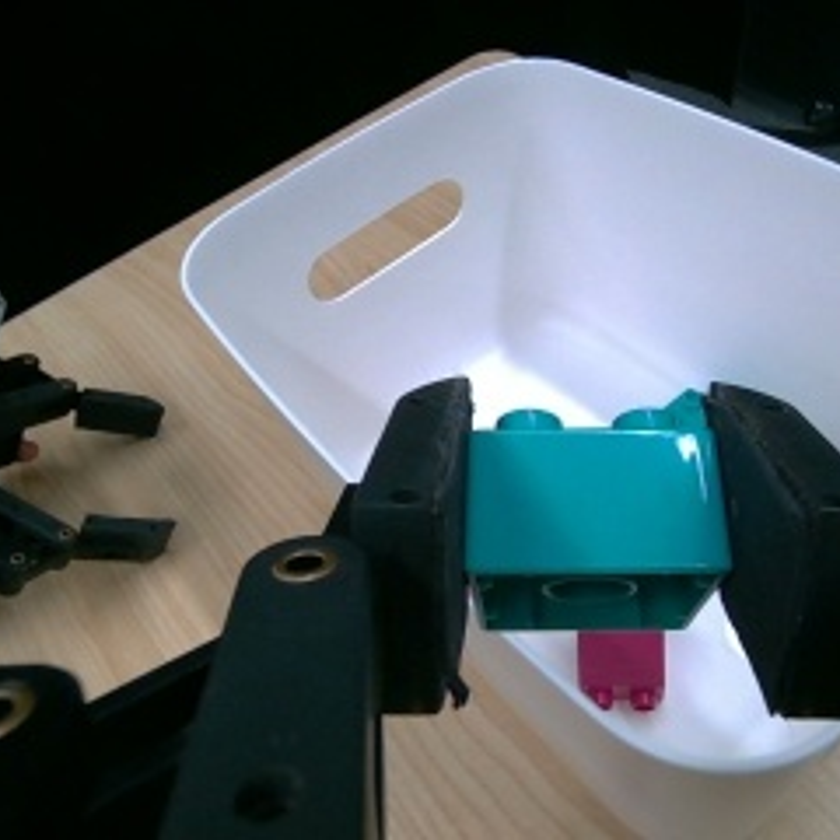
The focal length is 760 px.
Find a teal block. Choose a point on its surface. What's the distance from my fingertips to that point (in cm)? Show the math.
Where the fingertips would meet: at (587, 464), depth ~ 11.2 cm
Teal block: at (596, 544), depth ~ 9.4 cm
Ahead = object depth - fingertip depth = 9.4 - 11.2 = -1.8 cm
Right of the fingertips ~ 0.0 cm
Down from the fingertips ~ 0.9 cm
Distance = sqrt(ahead**2 + right**2 + down**2) = sqrt((-1.8)**2 + 0.0**2 + 0.9**2) = 2.0 cm
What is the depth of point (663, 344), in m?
0.375
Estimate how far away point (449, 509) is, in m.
0.082
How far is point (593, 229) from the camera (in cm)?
36.0
